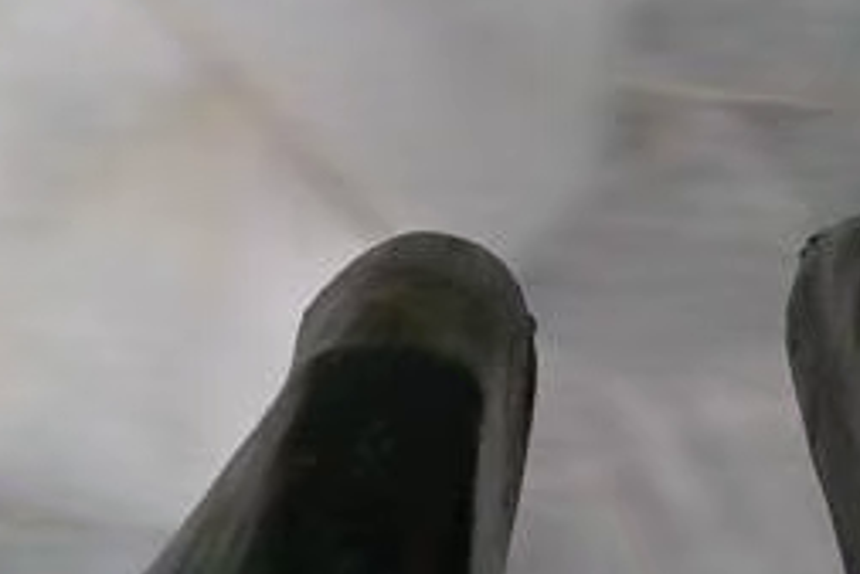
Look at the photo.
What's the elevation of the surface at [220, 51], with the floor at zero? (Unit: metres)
0.000 m
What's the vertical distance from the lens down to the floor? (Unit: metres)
0.647 m
